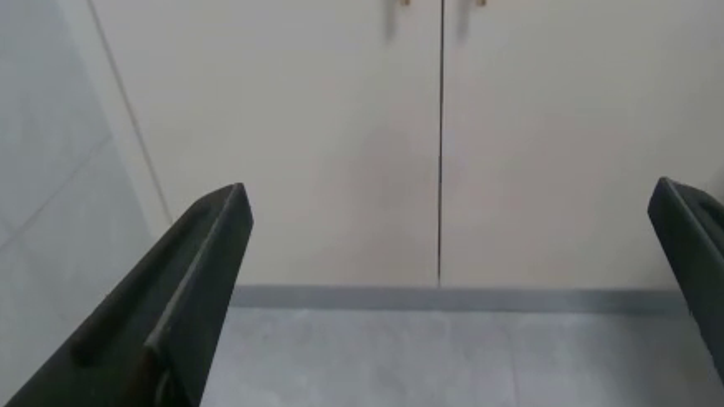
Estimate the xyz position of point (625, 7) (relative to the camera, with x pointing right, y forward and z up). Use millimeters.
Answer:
(263, 530, 196)

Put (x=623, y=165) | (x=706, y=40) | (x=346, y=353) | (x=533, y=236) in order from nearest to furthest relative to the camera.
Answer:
(x=706, y=40)
(x=623, y=165)
(x=533, y=236)
(x=346, y=353)

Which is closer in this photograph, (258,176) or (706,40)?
(706,40)

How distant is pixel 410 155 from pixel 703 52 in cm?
33.6

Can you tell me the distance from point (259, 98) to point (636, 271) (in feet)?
1.83

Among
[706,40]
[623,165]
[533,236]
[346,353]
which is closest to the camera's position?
[706,40]

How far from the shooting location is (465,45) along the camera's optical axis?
574mm

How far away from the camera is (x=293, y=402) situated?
79.1 centimetres

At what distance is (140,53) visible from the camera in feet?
2.03

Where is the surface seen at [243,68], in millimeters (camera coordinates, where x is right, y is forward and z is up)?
(-128, 616, 146)

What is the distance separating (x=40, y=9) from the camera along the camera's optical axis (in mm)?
567

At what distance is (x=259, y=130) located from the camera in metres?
0.66

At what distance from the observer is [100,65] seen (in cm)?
63.1

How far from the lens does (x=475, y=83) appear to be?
59.9cm

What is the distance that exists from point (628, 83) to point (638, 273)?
300mm

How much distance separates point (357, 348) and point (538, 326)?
0.955ft

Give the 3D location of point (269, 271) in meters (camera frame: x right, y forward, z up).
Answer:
(-0.133, 0.807, -0.100)

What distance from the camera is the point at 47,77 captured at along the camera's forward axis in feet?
1.90

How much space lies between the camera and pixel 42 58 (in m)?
0.57

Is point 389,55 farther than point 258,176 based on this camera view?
No

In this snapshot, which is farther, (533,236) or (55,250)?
(533,236)

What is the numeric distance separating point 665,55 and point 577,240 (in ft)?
0.87

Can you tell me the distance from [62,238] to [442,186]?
432 mm
